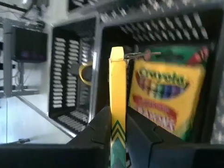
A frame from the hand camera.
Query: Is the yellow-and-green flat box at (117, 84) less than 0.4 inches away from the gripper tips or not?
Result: No
